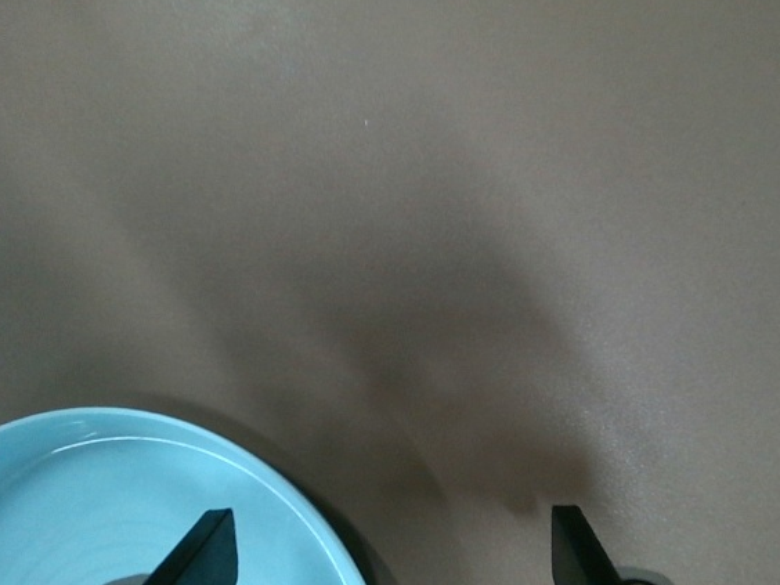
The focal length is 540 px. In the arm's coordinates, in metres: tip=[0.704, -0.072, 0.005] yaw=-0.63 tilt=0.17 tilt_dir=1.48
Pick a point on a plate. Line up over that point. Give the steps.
Plate: pixel (91, 491)
Spot straight below the gripper: (397, 509)
Error right in the picture ≈ -0.102 m
Error up in the picture ≈ 0.005 m
Picture right, in the arm's axes = (cos(yaw), sin(yaw)) = (cos(-0.63), sin(-0.63)) = (0.808, -0.589)
Picture up, in the arm's axes = (-sin(yaw), cos(yaw)) = (0.589, 0.808)
Move = error right · picture right + error up · picture up = -0.102 · (0.808, -0.589) + 0.005 · (0.589, 0.808) = (-0.079, 0.064) m
Goal = tip + move = (0.704, -0.072) + (-0.079, 0.064) = (0.625, -0.008) m
Distance to move = √((-0.079)² + 0.064²) = 0.102 m
Lined up before the move (within 0.02 m)? 0.102 ≥ 0.02, so no
